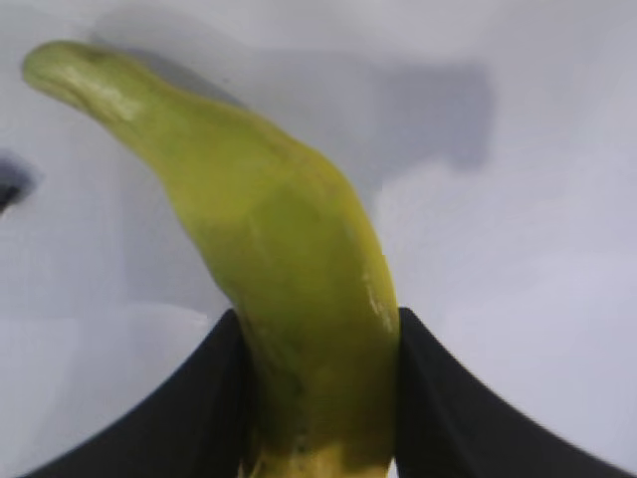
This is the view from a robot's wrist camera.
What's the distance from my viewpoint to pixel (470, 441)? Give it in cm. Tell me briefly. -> Seen from the camera, pixel (470, 441) lies at a depth of 6.6 cm.
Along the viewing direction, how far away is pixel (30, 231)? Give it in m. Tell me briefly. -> The camera is separated from pixel (30, 231) by 0.118 m.
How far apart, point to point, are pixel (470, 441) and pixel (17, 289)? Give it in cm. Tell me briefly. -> Pixel (470, 441) and pixel (17, 289) sit about 11.2 cm from each other.
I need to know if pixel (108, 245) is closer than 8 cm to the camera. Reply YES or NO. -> NO
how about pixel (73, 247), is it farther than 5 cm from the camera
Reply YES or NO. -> YES
